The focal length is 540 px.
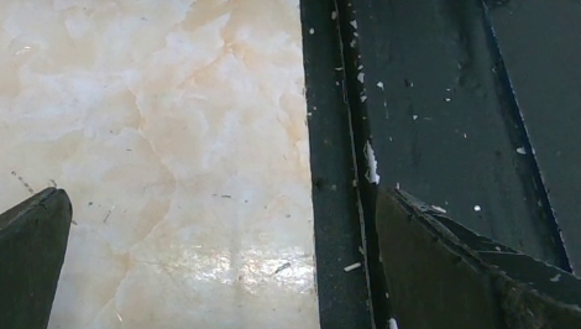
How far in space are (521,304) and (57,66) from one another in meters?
0.189

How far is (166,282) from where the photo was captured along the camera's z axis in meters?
0.173

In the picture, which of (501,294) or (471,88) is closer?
(501,294)

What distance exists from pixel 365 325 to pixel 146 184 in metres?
0.089

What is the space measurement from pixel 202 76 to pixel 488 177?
11.6 cm

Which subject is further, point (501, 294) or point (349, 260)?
point (349, 260)

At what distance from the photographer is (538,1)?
257 mm

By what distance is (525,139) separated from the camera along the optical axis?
0.715ft

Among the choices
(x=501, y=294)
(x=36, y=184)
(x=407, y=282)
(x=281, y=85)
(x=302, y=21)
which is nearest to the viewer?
(x=501, y=294)

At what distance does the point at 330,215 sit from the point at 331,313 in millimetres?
35

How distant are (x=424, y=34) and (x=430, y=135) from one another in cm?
5.3

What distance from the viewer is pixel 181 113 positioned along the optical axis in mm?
205

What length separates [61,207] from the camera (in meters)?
0.141

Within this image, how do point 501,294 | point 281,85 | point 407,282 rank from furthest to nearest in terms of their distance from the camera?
point 281,85, point 407,282, point 501,294

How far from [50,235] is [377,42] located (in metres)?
0.161

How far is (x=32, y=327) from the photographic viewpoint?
11.7cm

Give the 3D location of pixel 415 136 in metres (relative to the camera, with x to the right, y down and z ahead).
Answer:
(0.047, -0.011, 0.214)

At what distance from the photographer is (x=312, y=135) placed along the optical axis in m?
0.217

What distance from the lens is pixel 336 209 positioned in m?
0.205

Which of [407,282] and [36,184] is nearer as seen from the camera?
[407,282]

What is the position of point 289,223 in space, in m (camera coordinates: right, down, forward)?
(-0.001, 0.020, 0.190)

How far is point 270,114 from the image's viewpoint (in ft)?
0.694

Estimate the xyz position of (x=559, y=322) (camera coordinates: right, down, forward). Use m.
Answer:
(0.034, 0.020, 0.074)
